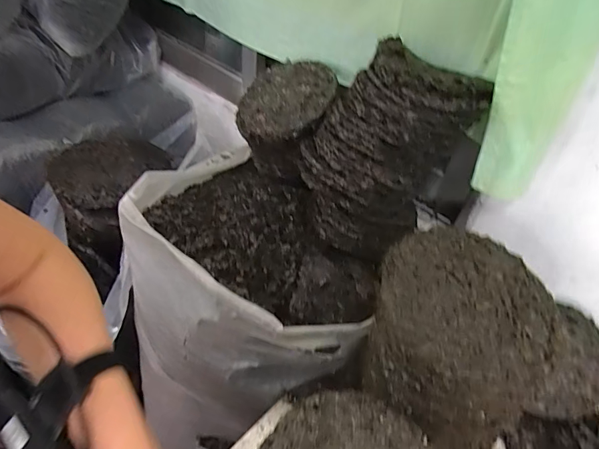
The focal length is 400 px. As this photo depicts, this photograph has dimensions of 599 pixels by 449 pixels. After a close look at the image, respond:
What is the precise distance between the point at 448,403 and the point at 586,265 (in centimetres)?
40.3

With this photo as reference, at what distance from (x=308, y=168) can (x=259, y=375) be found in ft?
1.116

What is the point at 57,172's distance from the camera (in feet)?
2.796

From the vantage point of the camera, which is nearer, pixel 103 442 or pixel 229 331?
pixel 103 442

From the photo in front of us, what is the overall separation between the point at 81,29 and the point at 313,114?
2.052 feet

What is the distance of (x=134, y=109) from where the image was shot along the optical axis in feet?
3.704

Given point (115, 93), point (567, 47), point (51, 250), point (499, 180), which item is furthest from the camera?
point (115, 93)

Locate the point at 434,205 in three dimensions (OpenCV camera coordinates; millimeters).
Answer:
(294, -42, 881)

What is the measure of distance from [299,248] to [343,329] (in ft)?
0.508

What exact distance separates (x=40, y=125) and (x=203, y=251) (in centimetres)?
62.5

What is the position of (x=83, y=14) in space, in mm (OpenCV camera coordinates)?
(-497, -485, 930)

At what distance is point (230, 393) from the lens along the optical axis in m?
0.667

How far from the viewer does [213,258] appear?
66.7 cm

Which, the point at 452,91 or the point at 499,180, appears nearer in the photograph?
the point at 452,91

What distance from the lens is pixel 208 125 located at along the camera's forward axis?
1012 millimetres

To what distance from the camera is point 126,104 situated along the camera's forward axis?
112.8 centimetres

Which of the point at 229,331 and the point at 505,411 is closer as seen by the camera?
the point at 505,411

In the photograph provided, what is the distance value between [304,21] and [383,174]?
379mm

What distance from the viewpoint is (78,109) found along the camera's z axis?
1.078 meters

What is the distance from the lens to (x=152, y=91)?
3.843ft

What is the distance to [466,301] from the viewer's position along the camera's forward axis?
18.45 inches

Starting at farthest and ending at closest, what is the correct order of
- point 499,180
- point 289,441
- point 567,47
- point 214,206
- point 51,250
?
1. point 214,206
2. point 499,180
3. point 567,47
4. point 289,441
5. point 51,250

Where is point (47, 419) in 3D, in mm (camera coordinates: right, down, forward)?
(-202, 157, 324)
